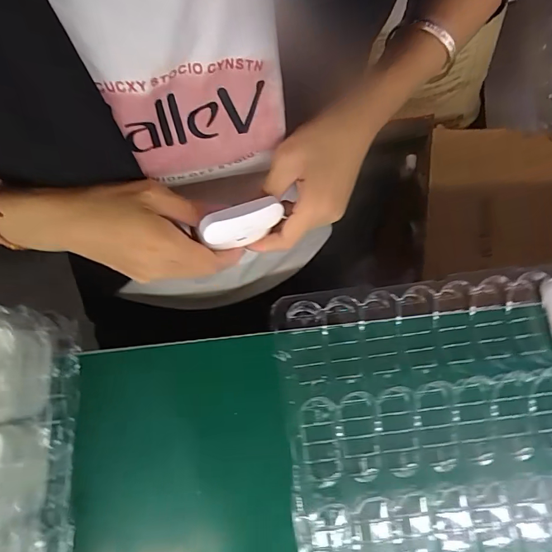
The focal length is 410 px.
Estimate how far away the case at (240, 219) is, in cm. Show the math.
Edge pixels: (198, 238), (284, 212)
Physical size ≈ 7.1 cm
Size in pixels = sqrt((284 - 198)^2 + (238 - 212)^2) = 90 px
Depth = focal length * physical size / size in pixels = 410 * 7.1 / 90 = 32.3 cm
